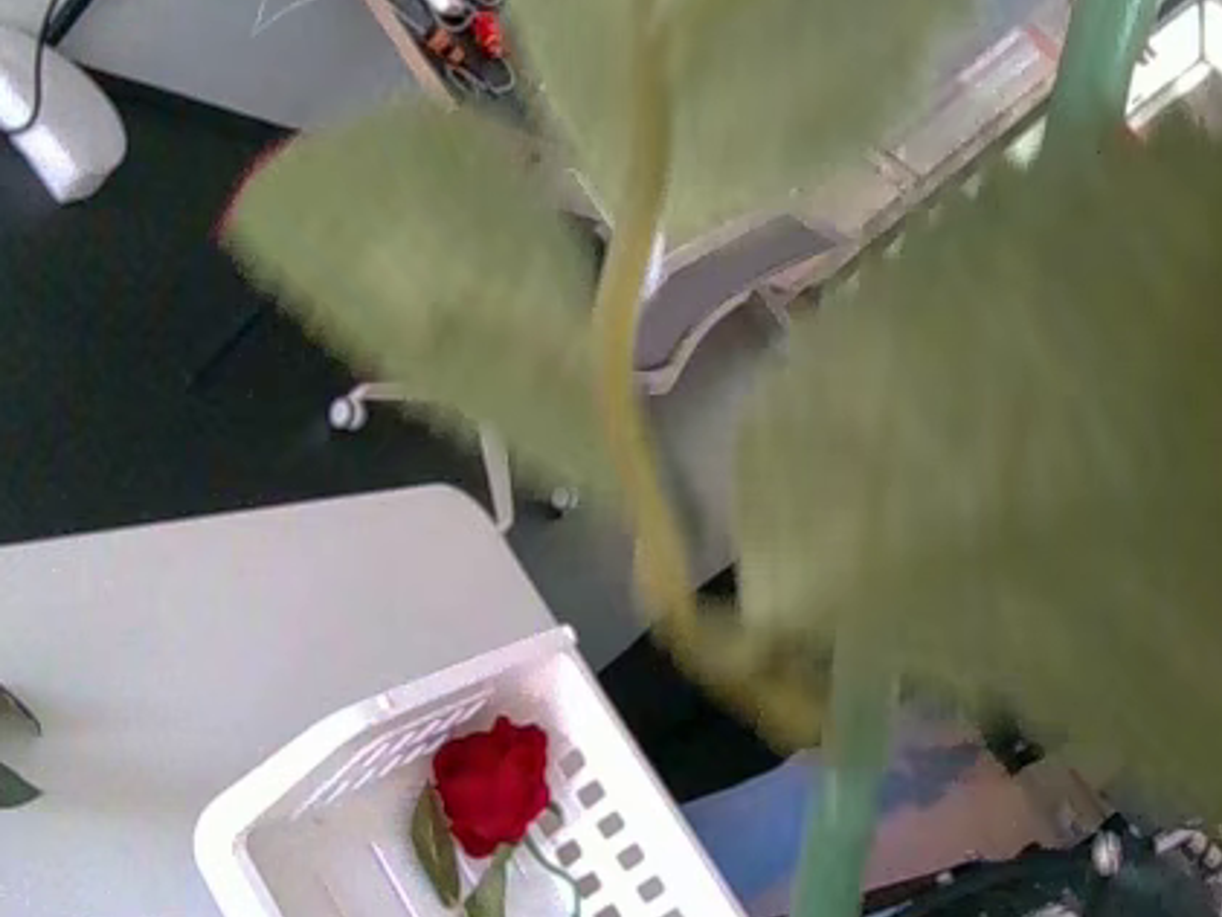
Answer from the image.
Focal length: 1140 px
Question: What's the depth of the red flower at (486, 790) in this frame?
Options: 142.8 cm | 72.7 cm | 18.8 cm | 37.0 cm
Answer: 72.7 cm

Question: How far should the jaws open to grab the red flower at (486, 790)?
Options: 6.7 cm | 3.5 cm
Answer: 6.7 cm

